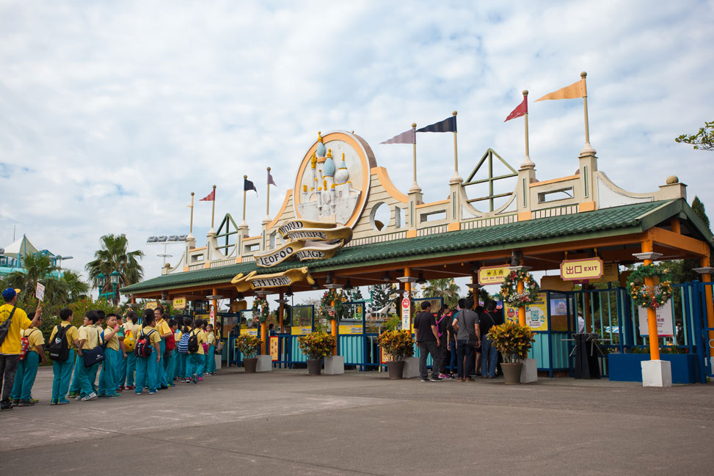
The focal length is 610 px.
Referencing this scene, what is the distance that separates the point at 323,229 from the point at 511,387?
939cm

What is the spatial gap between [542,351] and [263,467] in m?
11.6

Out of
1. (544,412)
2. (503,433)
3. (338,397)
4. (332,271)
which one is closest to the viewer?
(503,433)

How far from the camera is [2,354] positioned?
10.0 m

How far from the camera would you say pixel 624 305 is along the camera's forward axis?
14.8 m

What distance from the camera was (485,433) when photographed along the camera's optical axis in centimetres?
672

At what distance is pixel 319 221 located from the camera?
21.3m

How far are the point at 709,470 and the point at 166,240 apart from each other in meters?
66.7

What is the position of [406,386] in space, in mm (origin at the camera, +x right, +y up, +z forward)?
(1077, -3215, 13062)

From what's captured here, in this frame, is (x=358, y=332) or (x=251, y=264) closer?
(x=358, y=332)

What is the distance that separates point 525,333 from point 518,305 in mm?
1214

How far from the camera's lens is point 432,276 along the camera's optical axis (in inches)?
850

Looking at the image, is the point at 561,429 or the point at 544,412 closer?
the point at 561,429

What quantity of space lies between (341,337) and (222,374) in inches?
169

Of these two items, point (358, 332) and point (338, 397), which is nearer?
point (338, 397)

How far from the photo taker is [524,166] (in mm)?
16000

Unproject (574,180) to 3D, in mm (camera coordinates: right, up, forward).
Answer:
(5384, 1432, 14953)

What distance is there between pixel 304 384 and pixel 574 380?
6453mm

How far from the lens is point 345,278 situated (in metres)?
21.8

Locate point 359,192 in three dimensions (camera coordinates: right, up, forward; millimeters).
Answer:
(99, 1527, 20312)

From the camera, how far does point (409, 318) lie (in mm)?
17359

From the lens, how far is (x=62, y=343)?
10.8 meters

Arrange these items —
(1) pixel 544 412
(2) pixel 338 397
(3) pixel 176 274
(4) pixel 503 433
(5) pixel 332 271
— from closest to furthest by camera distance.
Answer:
1. (4) pixel 503 433
2. (1) pixel 544 412
3. (2) pixel 338 397
4. (5) pixel 332 271
5. (3) pixel 176 274
